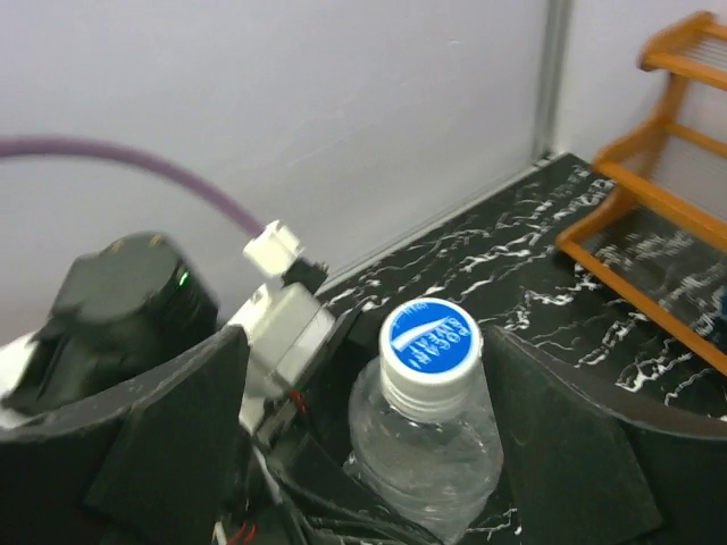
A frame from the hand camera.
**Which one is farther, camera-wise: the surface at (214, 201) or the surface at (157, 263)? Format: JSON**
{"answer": "surface at (214, 201)"}

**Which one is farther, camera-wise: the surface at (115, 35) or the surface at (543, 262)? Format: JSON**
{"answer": "surface at (543, 262)"}

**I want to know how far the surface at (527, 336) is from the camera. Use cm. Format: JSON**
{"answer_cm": 64.3}

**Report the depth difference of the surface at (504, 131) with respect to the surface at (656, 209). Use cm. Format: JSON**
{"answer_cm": 12.6}

